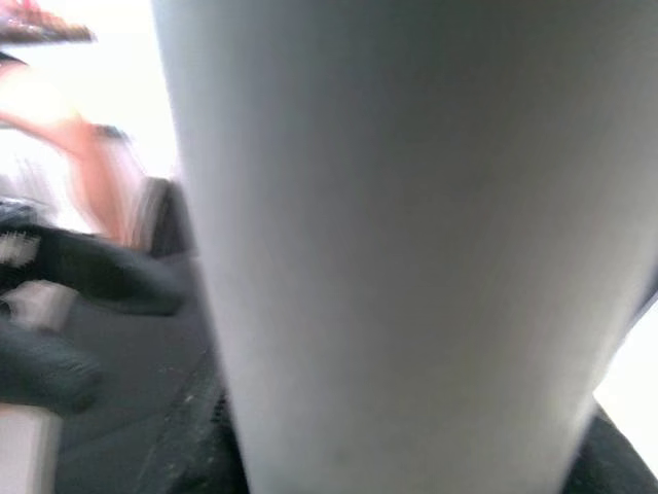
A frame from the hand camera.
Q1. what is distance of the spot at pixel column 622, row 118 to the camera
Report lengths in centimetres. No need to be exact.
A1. 4 centimetres

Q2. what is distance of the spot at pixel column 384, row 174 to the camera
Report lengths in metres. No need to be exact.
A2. 0.04 metres

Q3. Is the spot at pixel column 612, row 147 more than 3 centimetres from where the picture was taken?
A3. yep

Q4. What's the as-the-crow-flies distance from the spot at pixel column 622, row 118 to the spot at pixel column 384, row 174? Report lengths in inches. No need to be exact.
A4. 1 inch

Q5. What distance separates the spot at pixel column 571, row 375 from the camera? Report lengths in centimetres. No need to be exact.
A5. 6 centimetres

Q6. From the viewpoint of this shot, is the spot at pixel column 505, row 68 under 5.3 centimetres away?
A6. yep

